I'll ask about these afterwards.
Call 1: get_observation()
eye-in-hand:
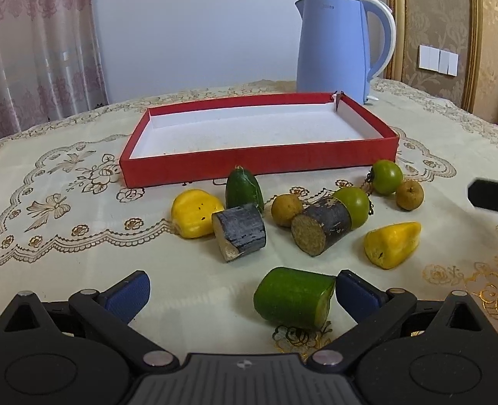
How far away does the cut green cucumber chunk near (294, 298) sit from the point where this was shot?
Its depth is about 143 millimeters.

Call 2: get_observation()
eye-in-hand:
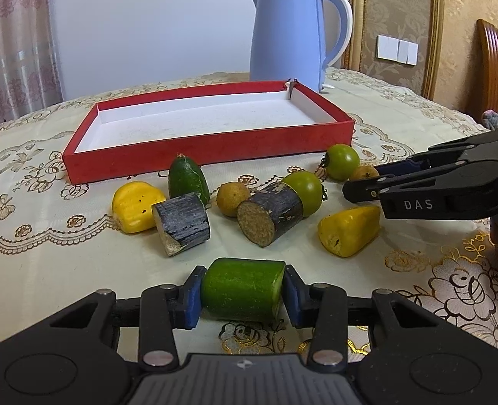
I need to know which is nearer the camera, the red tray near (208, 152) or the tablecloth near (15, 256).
Looks like the tablecloth.

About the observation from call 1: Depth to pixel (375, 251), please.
188 millimeters from the camera.

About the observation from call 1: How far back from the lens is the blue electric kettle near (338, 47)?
Close to 467 millimeters.

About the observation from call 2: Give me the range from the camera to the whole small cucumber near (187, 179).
Depth: 211 millimeters.

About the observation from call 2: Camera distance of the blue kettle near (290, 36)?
That's 464 millimeters.

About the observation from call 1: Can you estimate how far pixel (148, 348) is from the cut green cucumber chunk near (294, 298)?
My estimate is 95 millimeters.

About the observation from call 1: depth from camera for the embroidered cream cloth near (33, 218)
Looks like 248 millimeters.

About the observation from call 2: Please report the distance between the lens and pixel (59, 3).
The depth is 833 millimeters.

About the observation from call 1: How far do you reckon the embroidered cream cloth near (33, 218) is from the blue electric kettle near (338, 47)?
548 millimeters

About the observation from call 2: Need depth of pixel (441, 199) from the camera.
Roughly 133 millimeters.

